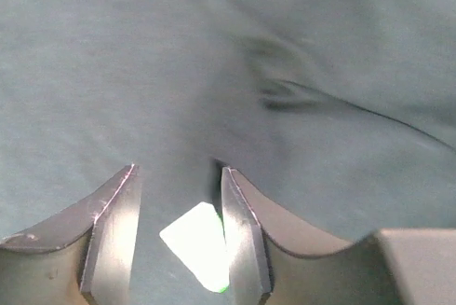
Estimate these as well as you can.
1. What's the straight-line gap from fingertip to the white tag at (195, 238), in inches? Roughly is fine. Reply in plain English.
The white tag at (195, 238) is located 4 inches from the end effector's fingertips.
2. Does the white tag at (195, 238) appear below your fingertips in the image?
Yes.
